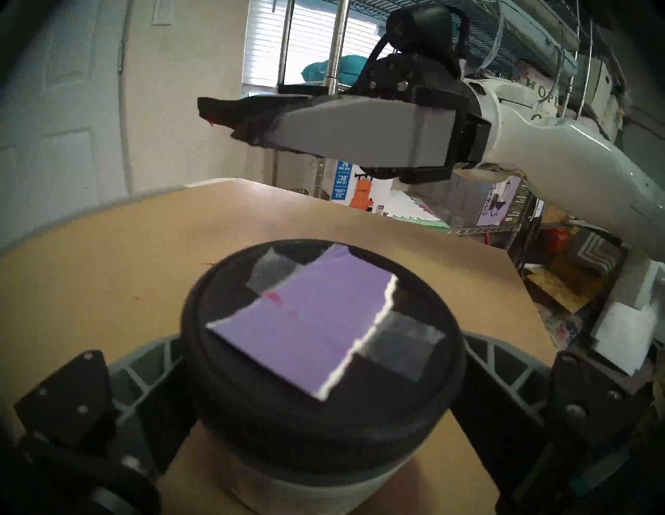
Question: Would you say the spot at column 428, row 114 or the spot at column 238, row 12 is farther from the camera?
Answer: the spot at column 238, row 12

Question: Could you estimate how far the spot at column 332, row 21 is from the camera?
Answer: ~0.864 meters

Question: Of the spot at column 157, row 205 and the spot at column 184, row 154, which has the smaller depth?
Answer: the spot at column 157, row 205

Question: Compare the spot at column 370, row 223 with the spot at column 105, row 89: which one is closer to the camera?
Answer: the spot at column 370, row 223

